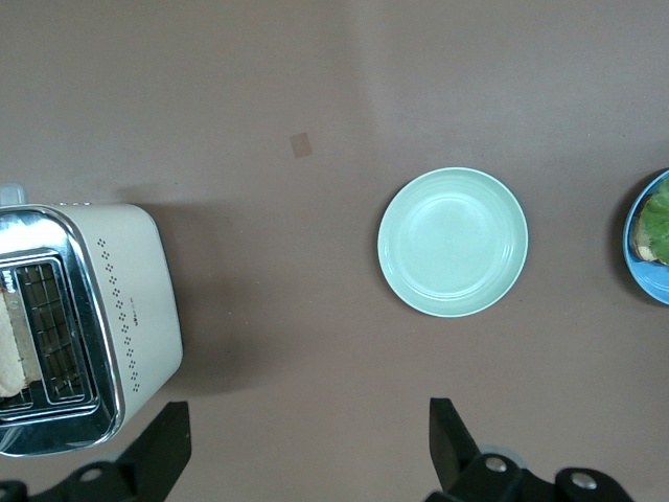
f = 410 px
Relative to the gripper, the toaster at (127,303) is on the left.
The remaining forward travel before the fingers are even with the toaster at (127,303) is 26.9 centimetres.
